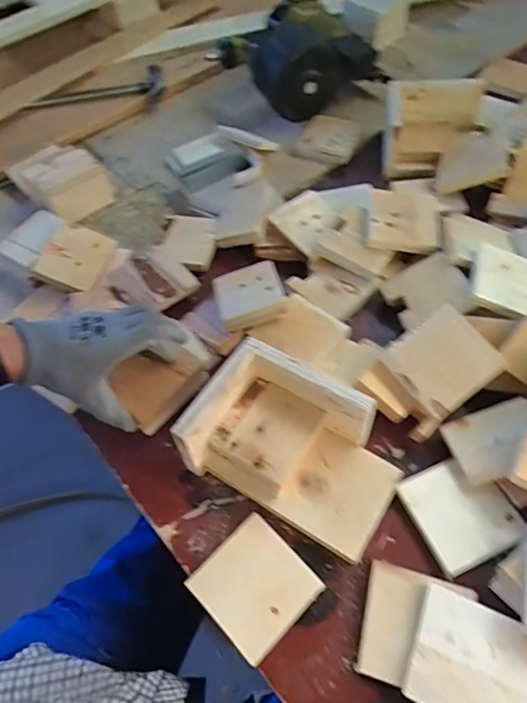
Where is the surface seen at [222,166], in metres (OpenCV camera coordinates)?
(-0.062, -0.283, 0.754)

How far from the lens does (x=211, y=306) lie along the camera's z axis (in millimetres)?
591

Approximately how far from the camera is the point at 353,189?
694 millimetres

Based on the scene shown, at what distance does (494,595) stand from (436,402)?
0.578 ft

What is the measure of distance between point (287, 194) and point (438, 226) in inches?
9.17

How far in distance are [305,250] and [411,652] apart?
447mm

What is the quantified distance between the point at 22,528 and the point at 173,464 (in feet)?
2.615

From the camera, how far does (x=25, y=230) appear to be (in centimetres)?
64.7

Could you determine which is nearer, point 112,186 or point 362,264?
point 362,264

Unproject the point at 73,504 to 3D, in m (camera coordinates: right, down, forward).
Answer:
(-0.434, 0.350, 1.127)

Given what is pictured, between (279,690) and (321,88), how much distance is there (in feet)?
2.764

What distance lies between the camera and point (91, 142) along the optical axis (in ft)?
2.789

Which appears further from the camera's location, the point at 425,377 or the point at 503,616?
the point at 425,377

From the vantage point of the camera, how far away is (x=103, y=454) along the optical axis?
1.744ft

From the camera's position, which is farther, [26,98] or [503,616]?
[26,98]

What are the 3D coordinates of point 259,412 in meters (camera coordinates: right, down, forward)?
(-0.004, 0.062, 0.498)

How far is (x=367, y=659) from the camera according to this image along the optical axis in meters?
0.416

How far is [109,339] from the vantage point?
471 millimetres

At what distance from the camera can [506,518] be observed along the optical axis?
1.535ft

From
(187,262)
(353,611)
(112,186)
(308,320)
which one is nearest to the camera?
(353,611)

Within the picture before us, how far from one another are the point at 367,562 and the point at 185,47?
84.4cm

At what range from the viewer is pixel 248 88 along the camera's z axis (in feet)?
2.835

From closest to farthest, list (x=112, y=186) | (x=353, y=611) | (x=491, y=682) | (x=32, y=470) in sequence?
(x=491, y=682) < (x=353, y=611) < (x=112, y=186) < (x=32, y=470)
